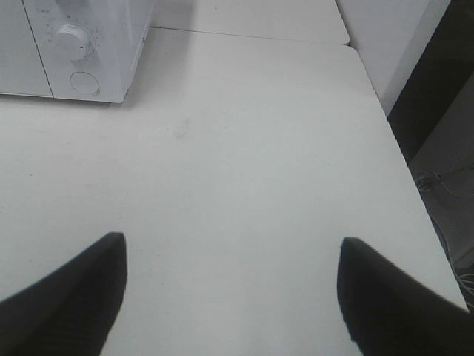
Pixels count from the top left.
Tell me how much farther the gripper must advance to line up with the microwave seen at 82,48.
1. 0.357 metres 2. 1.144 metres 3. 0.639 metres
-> 1. 0.357 metres
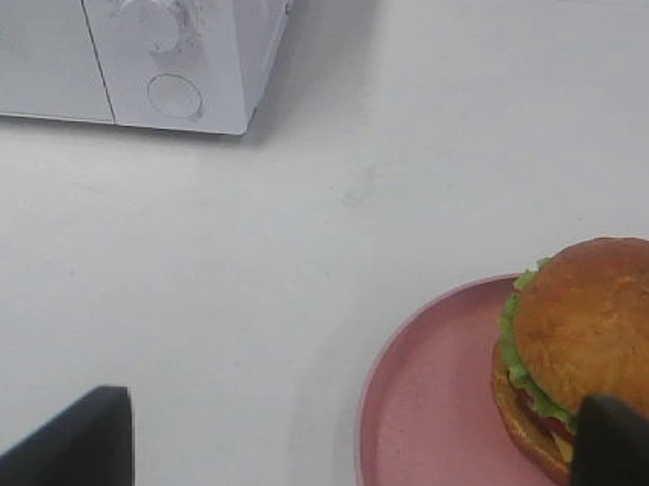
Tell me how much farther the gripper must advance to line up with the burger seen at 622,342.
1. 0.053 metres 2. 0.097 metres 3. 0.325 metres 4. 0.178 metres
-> 4. 0.178 metres
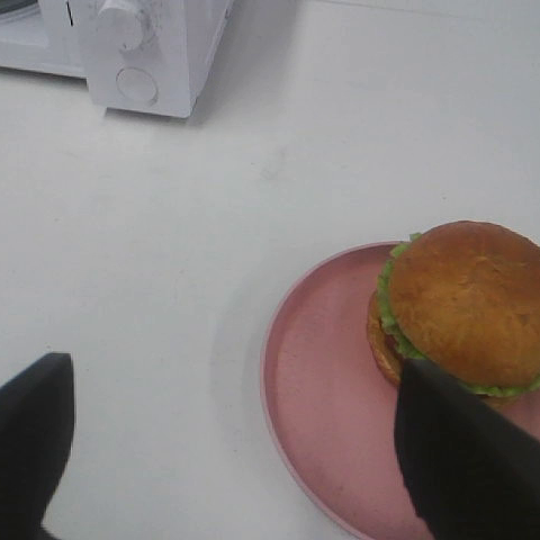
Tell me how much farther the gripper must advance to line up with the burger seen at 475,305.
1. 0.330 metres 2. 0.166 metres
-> 2. 0.166 metres
